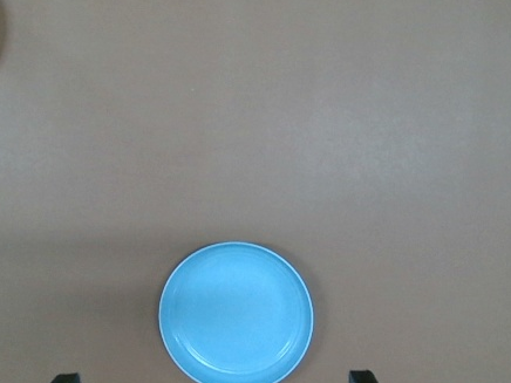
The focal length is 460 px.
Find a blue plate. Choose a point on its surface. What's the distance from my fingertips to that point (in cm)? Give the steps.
Where the fingertips would meet: at (216, 377), depth ~ 16.4 cm
Blue plate: at (237, 315), depth ~ 59.6 cm
Forward = object depth - fingertip depth = 59.6 - 16.4 = 43.2 cm
Right of the fingertips ~ -0.1 cm
Down from the fingertips ~ 7.5 cm
Straight-line distance = sqrt(forward**2 + right**2 + down**2) = sqrt(43.2**2 + (-0.1)**2 + 7.5**2) = 43.8 cm
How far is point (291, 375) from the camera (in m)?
0.601
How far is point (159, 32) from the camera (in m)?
0.586
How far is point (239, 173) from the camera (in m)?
0.590
